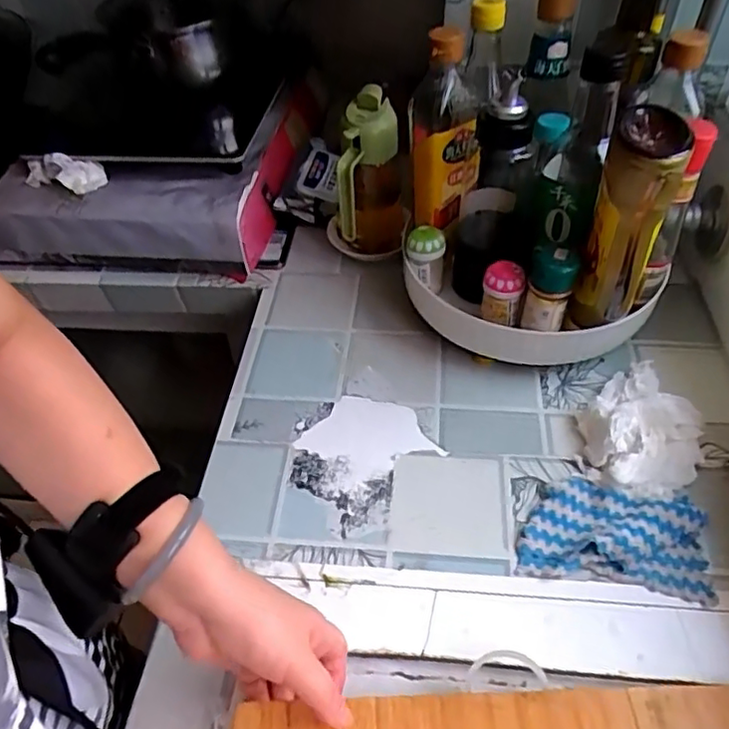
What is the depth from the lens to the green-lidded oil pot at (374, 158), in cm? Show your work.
Edge pixels: (366, 84), (373, 254)
True size across the view ≈ 18.7 cm
Apparent size = √((373 − 366)² + (254 − 84)²) = 170 px
Focal length ≈ 610 px
Distance from the camera = focal length × true size / apparent size = 610 × 18.7 / 170 = 67.1 cm
